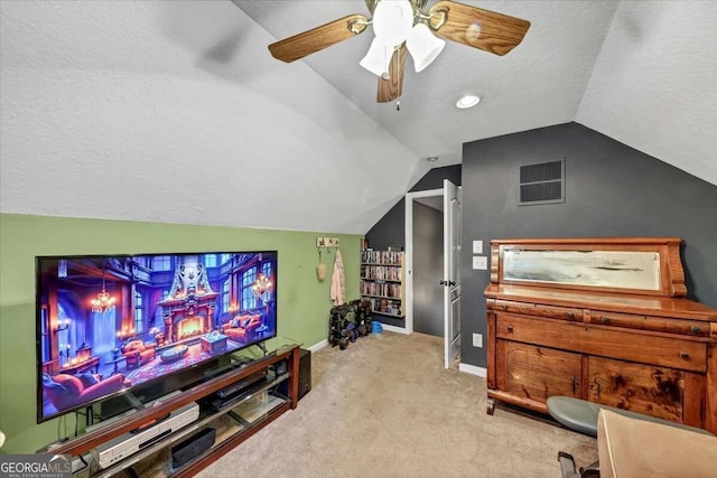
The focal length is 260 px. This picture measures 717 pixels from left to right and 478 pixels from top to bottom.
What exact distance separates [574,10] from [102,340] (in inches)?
105

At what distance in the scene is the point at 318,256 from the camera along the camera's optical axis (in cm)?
322

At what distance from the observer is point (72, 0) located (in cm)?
89

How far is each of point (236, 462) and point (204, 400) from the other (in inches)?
16.5

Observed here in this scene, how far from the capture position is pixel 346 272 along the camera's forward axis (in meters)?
3.71

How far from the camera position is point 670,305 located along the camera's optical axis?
1613mm

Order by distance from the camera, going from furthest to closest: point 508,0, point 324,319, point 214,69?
point 324,319, point 214,69, point 508,0

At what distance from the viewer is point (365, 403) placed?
2115 mm

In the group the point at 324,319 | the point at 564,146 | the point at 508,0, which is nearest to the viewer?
the point at 508,0

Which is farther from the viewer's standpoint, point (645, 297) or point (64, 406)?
point (645, 297)

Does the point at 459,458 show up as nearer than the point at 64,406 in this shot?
No

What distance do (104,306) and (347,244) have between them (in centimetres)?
268

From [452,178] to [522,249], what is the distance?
1389 mm

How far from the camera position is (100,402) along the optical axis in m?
1.41

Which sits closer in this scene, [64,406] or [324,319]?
[64,406]

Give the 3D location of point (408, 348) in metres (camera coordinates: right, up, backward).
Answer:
(0.61, -1.35, -3.21)

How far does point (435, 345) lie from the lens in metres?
3.31

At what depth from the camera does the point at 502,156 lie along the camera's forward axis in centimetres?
249

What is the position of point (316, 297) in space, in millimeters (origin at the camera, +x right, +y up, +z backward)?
(-509, -706, -3158)

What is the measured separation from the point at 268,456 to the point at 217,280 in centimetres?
115

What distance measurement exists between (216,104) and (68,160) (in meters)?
0.74

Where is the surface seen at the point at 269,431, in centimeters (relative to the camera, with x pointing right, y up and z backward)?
(-62, -133, -180)

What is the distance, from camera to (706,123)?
4.52 feet
